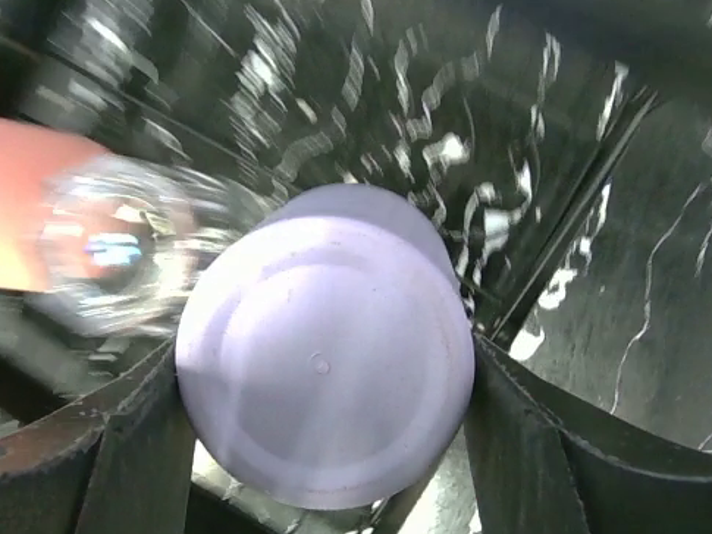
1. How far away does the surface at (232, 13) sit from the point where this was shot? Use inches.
roughly 12.8 in
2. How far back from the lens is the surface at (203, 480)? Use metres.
roughly 0.316 m
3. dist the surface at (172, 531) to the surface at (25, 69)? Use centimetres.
roughly 28.0 cm
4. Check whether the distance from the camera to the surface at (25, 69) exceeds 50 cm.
nope
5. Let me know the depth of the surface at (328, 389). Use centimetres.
roughly 11.3 cm
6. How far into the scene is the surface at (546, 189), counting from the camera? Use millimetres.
roughly 301 mm
